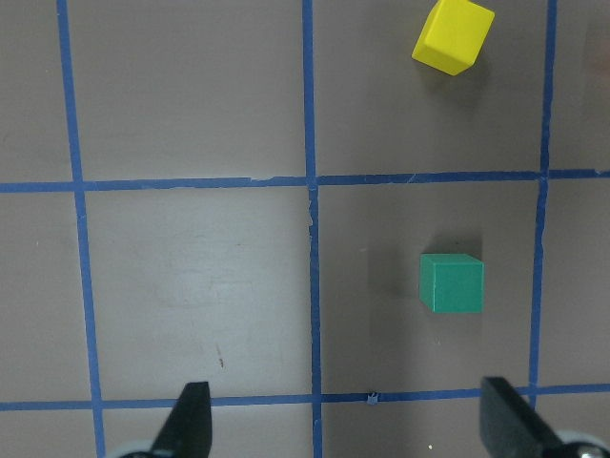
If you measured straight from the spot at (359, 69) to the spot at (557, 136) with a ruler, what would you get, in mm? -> 216 millimetres
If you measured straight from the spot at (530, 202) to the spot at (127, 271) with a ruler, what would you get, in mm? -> 430 millimetres
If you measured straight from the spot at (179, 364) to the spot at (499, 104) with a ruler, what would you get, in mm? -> 435 millimetres
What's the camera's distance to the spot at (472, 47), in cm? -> 39.2 centimetres
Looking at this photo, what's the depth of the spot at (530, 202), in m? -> 0.463 metres
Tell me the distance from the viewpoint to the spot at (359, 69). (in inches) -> 17.4 inches
